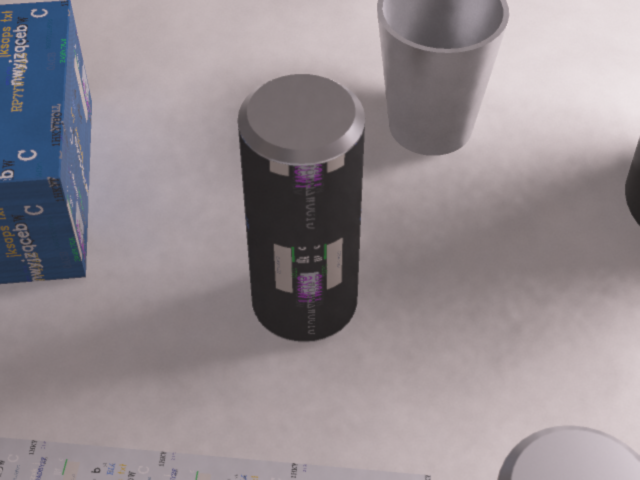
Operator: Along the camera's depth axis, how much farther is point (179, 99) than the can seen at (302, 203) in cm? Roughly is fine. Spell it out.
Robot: nineteen centimetres
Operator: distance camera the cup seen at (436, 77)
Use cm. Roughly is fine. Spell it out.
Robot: fifty-eight centimetres
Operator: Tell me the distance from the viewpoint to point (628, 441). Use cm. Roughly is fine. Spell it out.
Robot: fifty-two centimetres
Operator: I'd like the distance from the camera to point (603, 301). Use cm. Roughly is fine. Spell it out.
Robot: fifty-seven centimetres
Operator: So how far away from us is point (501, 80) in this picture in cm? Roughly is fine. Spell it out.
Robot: sixty-eight centimetres
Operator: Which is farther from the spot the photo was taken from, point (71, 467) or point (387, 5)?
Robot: point (387, 5)
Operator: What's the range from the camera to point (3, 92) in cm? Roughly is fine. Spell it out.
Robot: fifty-six centimetres
